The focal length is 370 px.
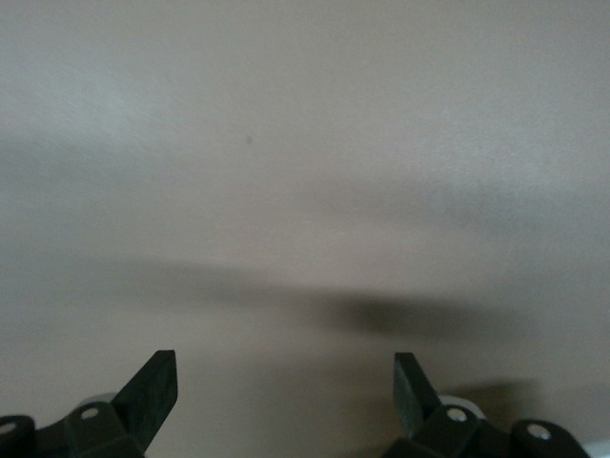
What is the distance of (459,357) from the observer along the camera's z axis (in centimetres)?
29.2

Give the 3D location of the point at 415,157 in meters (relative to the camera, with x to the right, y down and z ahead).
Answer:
(0.075, -0.053, 0.259)

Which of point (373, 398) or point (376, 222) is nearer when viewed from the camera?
point (376, 222)

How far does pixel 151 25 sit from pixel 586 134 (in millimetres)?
305

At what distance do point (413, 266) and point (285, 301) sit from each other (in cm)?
9.9

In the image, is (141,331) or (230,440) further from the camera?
(230,440)

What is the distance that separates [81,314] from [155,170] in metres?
0.122

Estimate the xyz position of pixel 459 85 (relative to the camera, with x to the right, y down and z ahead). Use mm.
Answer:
(103, -101, 250)

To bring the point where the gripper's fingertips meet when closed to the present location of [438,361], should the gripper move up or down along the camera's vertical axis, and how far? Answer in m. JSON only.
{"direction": "down", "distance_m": 0.039}

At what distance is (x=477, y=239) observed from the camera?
27.3 cm

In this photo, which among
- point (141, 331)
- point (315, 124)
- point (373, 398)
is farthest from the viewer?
point (373, 398)

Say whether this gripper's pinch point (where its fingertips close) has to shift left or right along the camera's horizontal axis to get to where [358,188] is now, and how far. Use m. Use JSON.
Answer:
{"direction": "right", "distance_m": 0.046}

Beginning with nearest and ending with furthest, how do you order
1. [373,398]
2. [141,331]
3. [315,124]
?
[315,124] < [141,331] < [373,398]

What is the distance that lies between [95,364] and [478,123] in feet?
1.092

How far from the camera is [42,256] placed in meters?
0.261

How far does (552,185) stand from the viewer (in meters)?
0.266

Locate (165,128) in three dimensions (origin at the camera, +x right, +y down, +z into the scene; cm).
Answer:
(-9.6, -7.0, 24.7)

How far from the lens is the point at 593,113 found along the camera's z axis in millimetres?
257

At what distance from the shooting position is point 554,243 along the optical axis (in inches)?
10.86

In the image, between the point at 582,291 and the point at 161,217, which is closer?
the point at 161,217

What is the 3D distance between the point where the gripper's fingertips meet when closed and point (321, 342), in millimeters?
123

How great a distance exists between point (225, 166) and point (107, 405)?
0.173m

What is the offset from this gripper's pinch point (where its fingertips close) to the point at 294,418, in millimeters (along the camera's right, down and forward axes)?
(0, 87, 132)

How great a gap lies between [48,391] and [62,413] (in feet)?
0.069

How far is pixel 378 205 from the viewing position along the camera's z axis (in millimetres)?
265

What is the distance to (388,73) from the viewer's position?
0.809 ft

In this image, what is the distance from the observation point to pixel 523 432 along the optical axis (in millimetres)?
97
